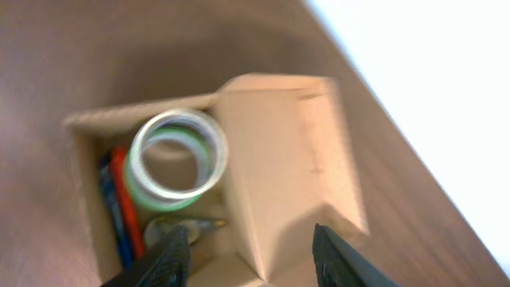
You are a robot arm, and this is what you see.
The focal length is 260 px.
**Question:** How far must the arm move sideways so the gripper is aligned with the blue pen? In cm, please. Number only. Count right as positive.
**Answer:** -16.3

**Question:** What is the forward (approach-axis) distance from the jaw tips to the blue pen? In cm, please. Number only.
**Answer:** 16.9

